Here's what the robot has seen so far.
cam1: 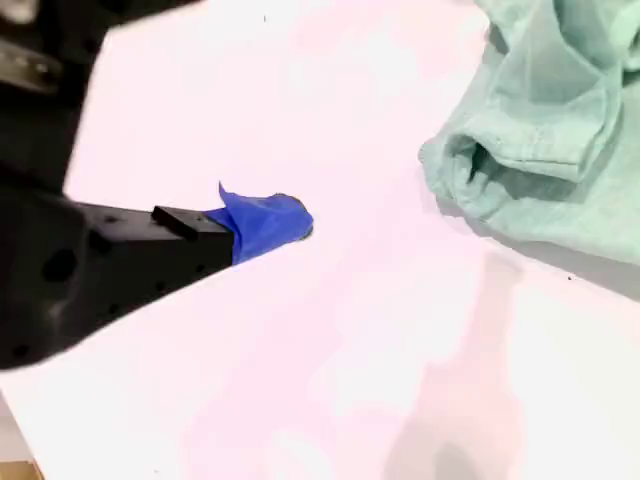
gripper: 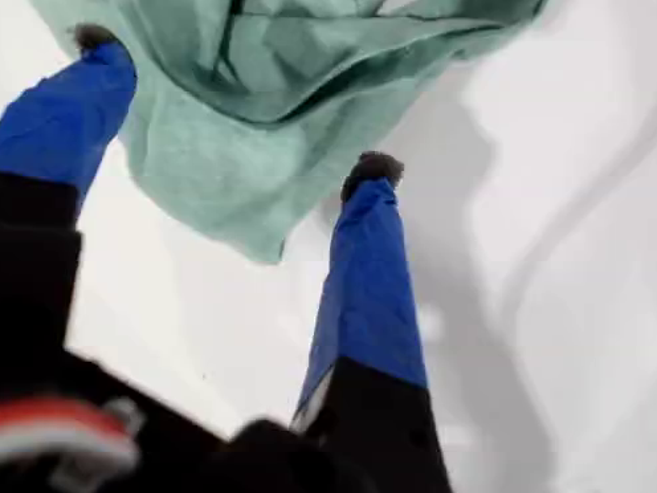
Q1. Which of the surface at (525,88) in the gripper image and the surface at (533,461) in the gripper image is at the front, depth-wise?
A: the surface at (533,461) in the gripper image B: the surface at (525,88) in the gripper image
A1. B: the surface at (525,88) in the gripper image

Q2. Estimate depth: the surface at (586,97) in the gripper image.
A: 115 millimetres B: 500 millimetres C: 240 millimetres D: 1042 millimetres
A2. C: 240 millimetres

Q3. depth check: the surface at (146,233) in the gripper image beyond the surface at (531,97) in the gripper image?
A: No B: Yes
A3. B: Yes

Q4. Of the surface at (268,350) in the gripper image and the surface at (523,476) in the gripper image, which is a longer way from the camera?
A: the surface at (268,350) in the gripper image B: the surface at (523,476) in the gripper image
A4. A: the surface at (268,350) in the gripper image

